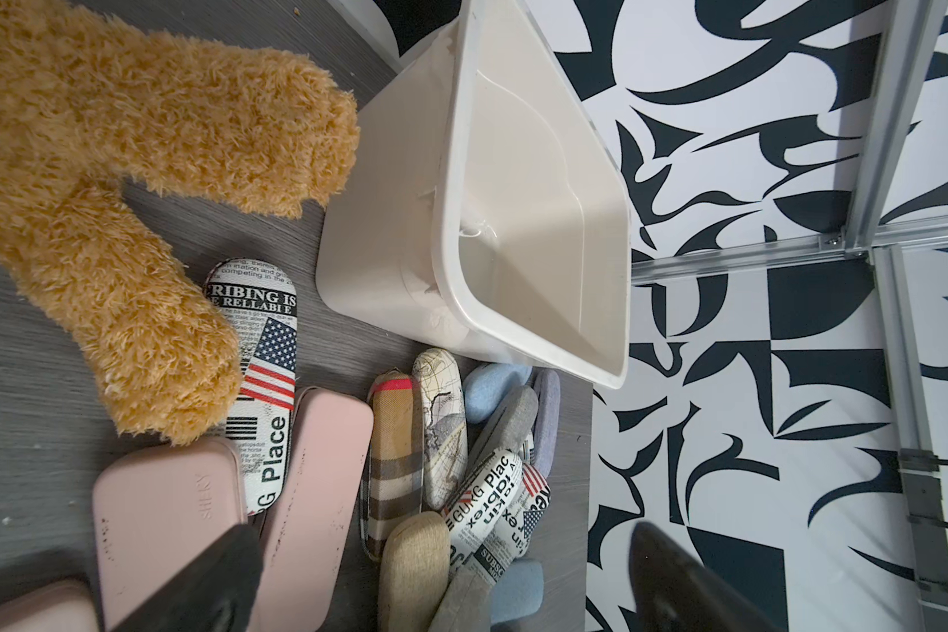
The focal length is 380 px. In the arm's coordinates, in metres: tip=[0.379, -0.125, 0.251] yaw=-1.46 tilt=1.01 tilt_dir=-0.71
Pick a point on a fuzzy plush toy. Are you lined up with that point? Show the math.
Fuzzy plush toy: at (33, 101)
Where the gripper would land if lowered vertically: (186, 459)
Error right in the image ~ -0.077 m
Error up in the image ~ 0.142 m
Image right, in the arm's axes = (cos(yaw), sin(yaw)) = (cos(-1.46), sin(-1.46)) = (0.111, -0.994)
Image up, in the arm's axes = (-sin(yaw), cos(yaw)) = (0.994, 0.111)
Move = error right * image right + error up * image up = -0.077 * (0.111, -0.994) + 0.142 * (0.994, 0.111) = (0.133, 0.092) m
Goal = tip + move = (0.379, -0.125) + (0.133, 0.092) = (0.512, -0.033) m
Distance to move = sqrt(0.133**2 + 0.092**2) = 0.162 m
Lined up (within 0.02 m)? 0.162 >= 0.02, so no
